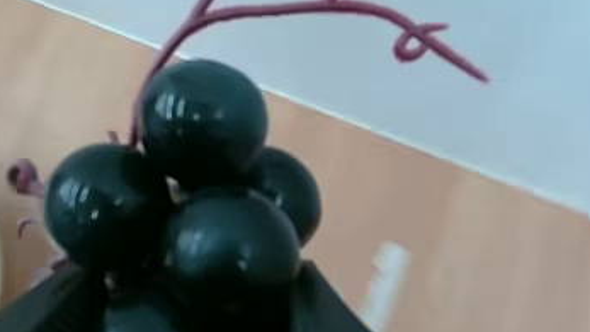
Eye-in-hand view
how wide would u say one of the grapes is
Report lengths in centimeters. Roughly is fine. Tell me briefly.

One of the grapes is roughly 2 centimetres across.

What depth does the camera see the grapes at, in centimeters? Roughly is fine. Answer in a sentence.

The grapes have a depth from the camera of 10 centimetres.

